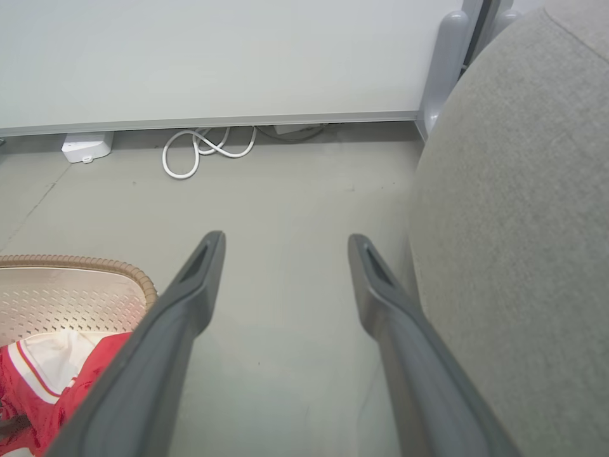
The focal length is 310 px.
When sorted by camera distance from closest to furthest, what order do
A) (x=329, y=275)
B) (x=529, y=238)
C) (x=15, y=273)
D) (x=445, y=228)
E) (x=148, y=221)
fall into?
1. (x=529, y=238)
2. (x=445, y=228)
3. (x=15, y=273)
4. (x=329, y=275)
5. (x=148, y=221)

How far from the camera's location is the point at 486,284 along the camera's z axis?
0.597 feet

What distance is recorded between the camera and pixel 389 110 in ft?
1.886

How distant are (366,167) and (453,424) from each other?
1.884ft

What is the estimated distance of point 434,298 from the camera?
0.845 ft

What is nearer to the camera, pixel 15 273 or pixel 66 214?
pixel 15 273

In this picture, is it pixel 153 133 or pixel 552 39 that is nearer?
pixel 552 39

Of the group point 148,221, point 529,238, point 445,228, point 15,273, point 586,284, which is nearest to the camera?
point 586,284

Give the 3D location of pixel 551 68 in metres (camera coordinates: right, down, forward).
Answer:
(0.134, -0.087, 0.167)

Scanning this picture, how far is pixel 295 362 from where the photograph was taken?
380 mm

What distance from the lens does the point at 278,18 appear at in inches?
17.91

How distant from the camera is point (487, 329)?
0.579ft

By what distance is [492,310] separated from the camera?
17.4 centimetres

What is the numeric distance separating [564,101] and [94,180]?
2.339ft

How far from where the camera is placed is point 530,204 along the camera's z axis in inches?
6.15

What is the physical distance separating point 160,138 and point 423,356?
75.2cm

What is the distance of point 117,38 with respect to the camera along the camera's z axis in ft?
1.548

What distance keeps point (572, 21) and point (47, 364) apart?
22.22 inches

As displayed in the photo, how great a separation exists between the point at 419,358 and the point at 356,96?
0.557 m

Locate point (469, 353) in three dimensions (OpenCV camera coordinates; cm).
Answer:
(10.2, 7.7, 19.5)

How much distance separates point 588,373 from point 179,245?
0.491 m

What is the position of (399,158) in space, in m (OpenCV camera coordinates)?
(0.184, -0.138, 0.615)
